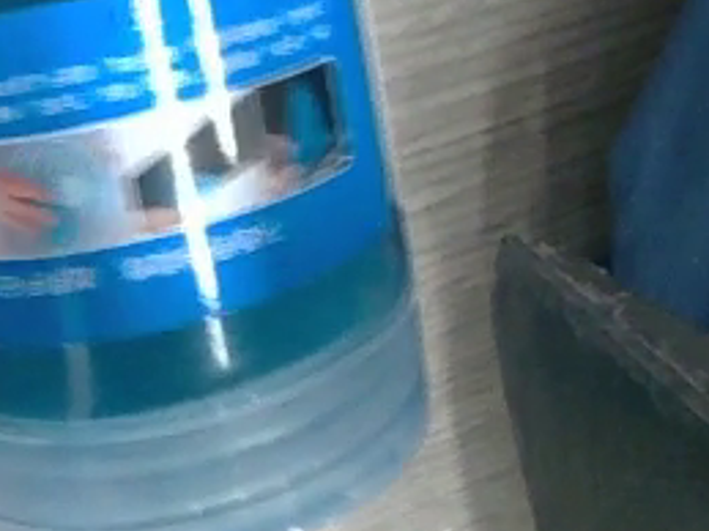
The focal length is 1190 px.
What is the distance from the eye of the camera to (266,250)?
4.89 inches

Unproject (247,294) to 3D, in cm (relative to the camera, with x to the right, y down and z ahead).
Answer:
(-1.1, 0.3, 12.4)

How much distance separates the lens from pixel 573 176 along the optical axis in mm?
228

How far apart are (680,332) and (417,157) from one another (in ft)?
0.331

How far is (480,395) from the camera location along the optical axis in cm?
22.9

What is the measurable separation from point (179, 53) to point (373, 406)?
0.156ft

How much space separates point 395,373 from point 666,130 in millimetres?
94

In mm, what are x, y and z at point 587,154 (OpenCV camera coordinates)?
(43, -21, 228)

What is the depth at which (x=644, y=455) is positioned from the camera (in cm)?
10.7

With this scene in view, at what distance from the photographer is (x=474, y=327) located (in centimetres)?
22.4

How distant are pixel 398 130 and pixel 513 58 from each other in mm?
26

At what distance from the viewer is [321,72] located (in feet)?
0.411

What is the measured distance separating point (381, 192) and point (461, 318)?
0.087 m

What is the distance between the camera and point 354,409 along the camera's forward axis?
135 mm

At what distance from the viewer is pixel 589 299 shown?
121mm

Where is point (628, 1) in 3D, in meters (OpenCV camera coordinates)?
(0.051, -0.050, 0.225)

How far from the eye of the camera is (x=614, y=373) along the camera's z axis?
113mm
